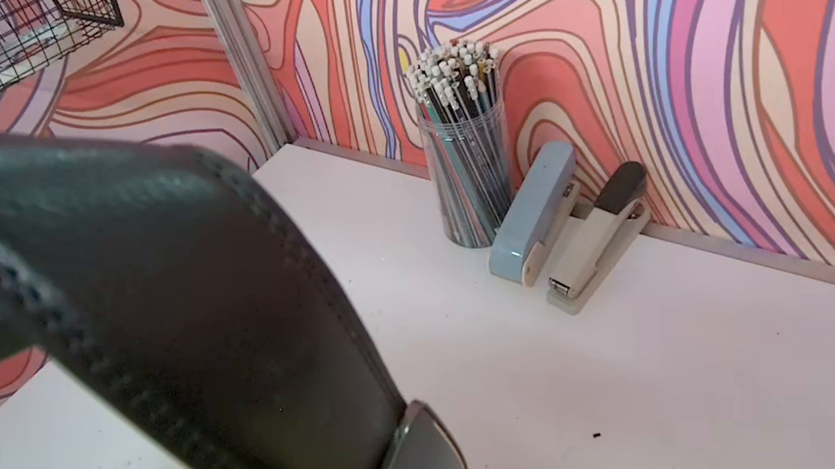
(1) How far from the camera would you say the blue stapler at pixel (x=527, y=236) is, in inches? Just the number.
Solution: 19.9
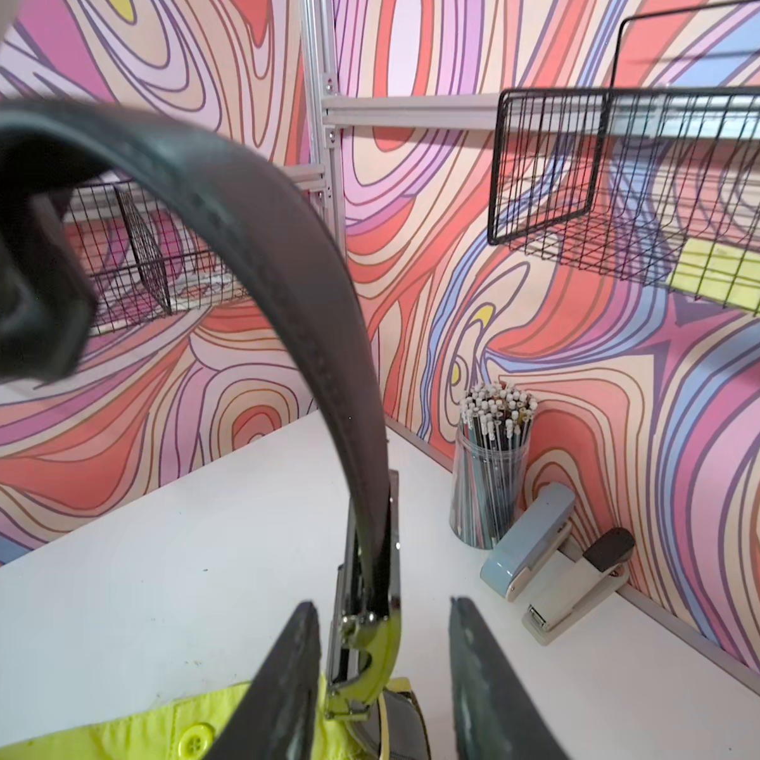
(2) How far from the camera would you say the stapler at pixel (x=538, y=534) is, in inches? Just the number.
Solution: 19.4
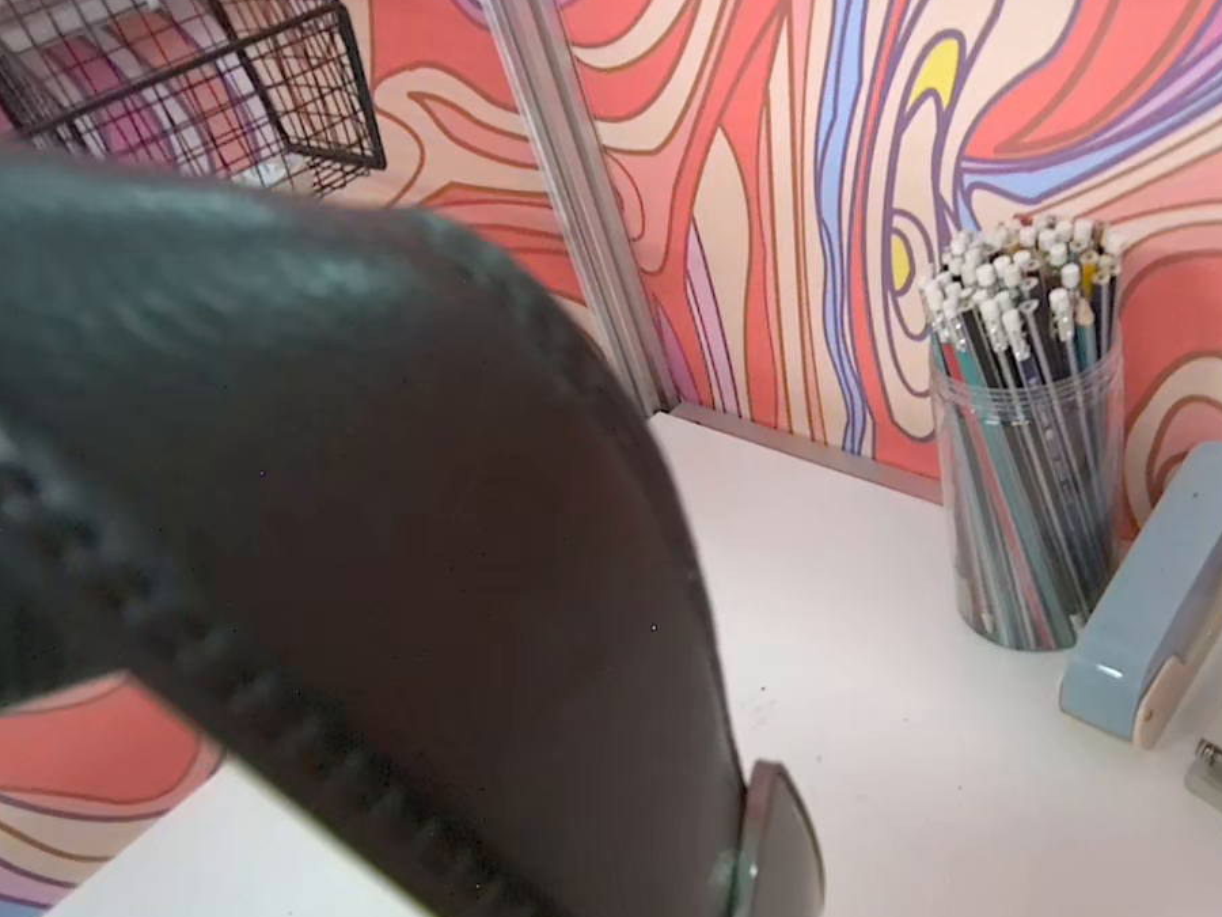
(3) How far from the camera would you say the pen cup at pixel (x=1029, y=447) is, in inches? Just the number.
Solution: 16.1
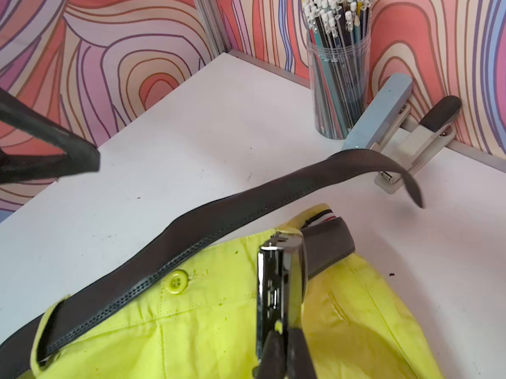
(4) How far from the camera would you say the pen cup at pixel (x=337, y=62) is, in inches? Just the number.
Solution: 14.5
